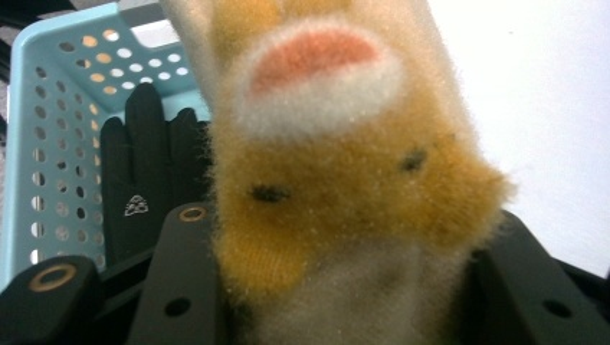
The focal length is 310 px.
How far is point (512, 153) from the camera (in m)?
0.25
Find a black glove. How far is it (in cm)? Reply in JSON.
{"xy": [156, 161], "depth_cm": 21.2}
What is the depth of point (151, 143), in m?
0.22
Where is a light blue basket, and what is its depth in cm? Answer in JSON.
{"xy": [84, 61], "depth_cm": 22.0}
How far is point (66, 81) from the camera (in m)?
0.22
